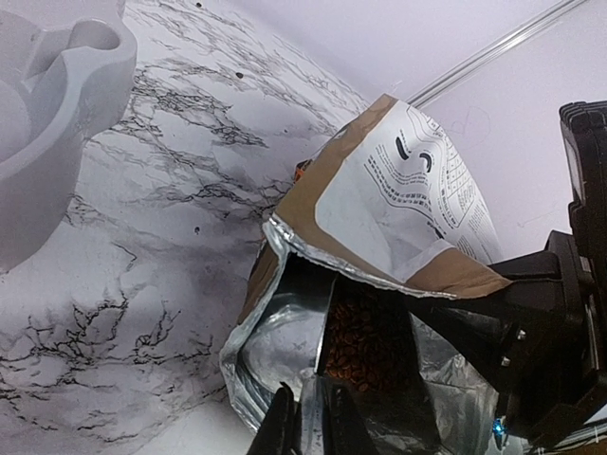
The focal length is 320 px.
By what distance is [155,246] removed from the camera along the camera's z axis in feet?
0.581

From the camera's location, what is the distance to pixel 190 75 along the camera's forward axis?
0.276 m

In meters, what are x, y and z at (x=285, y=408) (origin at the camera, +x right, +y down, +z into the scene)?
(-0.006, 0.045, 0.074)

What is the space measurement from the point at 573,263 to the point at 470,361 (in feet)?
0.239

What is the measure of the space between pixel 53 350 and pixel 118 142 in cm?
13.9

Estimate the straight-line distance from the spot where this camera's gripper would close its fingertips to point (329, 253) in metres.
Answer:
0.054

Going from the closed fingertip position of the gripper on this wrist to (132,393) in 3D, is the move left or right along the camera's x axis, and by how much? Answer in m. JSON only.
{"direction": "left", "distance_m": 0.088}

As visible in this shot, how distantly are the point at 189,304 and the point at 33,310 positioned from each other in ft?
0.295

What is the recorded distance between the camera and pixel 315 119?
44.6 centimetres

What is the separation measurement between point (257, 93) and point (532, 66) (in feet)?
2.565

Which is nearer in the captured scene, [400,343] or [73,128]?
[73,128]

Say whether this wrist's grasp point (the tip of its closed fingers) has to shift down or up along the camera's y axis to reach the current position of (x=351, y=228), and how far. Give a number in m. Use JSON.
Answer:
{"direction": "up", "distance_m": 0.055}

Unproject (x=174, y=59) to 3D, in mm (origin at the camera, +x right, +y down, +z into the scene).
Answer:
(-135, -174, 268)

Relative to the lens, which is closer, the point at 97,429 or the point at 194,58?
the point at 97,429

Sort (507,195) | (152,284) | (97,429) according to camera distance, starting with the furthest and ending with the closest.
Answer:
1. (507,195)
2. (152,284)
3. (97,429)

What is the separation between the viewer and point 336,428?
67 mm

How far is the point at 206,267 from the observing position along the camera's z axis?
0.653ft

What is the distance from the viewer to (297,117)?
1.326 feet

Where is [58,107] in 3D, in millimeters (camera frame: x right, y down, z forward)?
(-117, -59, 110)

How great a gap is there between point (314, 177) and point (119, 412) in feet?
0.486

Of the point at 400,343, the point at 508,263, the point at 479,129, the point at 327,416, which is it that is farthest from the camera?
the point at 479,129

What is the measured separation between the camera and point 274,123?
1.156 feet

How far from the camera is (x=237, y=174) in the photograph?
0.263 m

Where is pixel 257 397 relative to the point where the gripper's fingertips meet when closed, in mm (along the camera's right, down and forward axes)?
(-25, 21, 38)

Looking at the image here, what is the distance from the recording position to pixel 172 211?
19.8cm

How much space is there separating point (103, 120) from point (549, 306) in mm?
267
